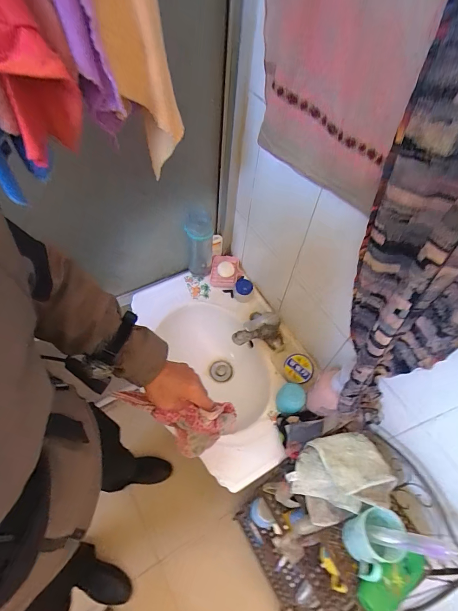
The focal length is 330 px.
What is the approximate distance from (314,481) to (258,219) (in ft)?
2.066

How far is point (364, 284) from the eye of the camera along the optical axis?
0.561m

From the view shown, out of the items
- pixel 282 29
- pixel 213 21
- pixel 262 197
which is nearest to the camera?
pixel 282 29

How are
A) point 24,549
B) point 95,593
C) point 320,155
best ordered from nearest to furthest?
1. point 24,549
2. point 320,155
3. point 95,593

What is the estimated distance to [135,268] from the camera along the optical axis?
89.2 cm

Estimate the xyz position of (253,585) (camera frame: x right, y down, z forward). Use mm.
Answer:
(82, 938, 1096)

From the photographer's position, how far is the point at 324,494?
2.131ft

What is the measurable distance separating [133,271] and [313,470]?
0.651m

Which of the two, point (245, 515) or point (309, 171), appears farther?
point (245, 515)

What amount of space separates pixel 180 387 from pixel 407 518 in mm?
545

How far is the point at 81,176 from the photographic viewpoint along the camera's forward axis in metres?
0.700

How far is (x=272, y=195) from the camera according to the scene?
2.556ft

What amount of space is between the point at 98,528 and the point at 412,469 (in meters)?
1.073

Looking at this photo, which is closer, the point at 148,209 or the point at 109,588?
the point at 148,209

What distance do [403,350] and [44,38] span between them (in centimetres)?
66.5

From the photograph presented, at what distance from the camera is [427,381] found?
1.810 feet

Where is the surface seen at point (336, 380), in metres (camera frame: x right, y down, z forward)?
(0.224, 0.154, 0.678)

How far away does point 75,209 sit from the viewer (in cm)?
76.2

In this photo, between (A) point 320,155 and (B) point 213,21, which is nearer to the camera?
(A) point 320,155

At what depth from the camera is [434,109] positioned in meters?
0.356

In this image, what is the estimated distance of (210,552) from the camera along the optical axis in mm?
1155

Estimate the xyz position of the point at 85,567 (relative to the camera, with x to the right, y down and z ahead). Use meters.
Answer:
(-0.474, 0.868, 1.083)

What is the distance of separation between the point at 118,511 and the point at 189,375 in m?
0.975
